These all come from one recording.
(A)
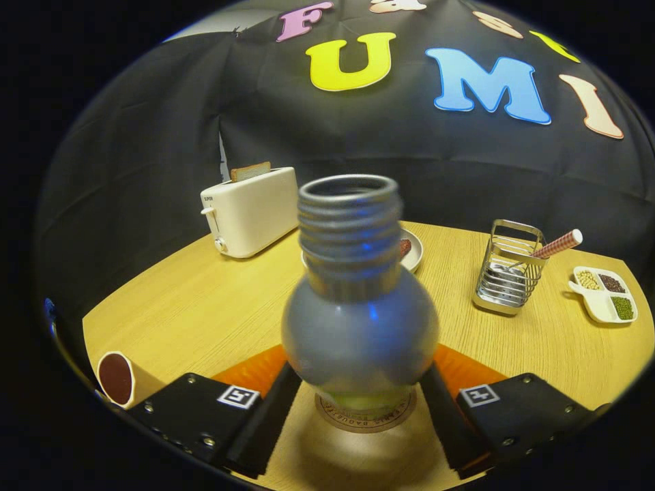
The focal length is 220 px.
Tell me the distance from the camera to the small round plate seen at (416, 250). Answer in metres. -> approximately 0.294m
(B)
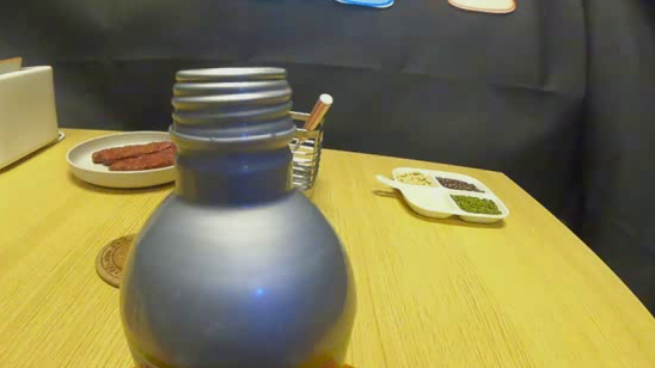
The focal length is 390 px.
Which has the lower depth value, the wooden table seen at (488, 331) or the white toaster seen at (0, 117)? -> the wooden table
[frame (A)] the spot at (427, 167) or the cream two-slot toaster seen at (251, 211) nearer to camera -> the cream two-slot toaster seen at (251, 211)
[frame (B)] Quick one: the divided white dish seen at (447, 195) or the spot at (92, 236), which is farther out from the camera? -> the divided white dish seen at (447, 195)
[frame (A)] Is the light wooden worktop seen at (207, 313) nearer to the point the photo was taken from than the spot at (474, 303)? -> no
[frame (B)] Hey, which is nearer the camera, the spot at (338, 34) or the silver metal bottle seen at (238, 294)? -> the silver metal bottle seen at (238, 294)
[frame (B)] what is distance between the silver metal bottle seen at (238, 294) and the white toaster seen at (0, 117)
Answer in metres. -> approximately 0.582m
